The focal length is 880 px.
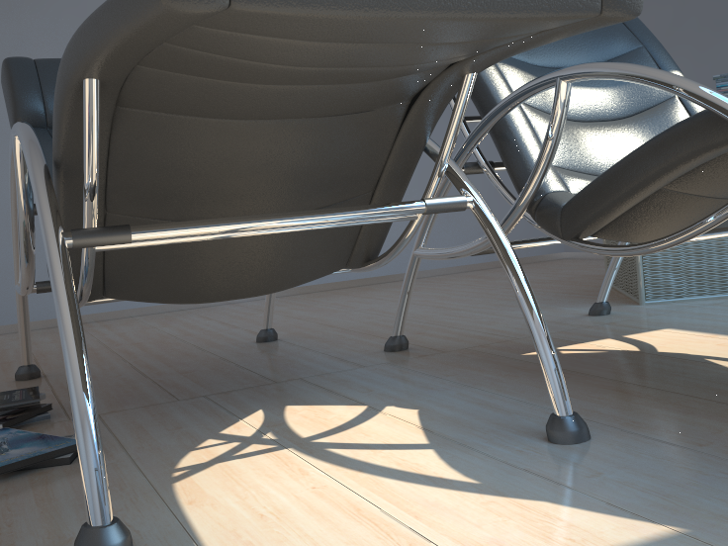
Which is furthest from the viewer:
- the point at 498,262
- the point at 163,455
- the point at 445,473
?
the point at 498,262

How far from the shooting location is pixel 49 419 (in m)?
2.12

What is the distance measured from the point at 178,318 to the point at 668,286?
220 cm

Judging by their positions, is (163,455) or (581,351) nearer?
(163,455)

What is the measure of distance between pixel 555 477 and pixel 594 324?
1.47 m

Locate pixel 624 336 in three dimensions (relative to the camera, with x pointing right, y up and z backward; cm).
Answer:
(73, -18, -244)

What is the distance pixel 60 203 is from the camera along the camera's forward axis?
1592mm

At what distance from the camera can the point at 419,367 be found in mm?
2296

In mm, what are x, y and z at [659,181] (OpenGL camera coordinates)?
(548, 169, -1593)

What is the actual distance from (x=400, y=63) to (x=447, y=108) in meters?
3.94

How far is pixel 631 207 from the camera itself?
1731 millimetres

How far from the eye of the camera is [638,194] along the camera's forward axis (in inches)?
64.9

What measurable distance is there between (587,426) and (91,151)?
3.02ft

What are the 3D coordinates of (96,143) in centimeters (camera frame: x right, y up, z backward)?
(-40, 20, -135)

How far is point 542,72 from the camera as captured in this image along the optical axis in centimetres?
225

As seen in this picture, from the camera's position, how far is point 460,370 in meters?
2.20

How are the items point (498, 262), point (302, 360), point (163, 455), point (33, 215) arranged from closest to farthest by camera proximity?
point (163, 455) < point (33, 215) < point (302, 360) < point (498, 262)

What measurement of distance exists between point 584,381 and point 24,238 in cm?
130

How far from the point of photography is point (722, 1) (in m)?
4.05

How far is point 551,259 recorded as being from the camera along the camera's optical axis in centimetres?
540

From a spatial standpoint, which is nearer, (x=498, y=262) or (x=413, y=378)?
(x=413, y=378)

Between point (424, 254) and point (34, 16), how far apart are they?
9.08 ft

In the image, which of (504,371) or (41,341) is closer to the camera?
(504,371)
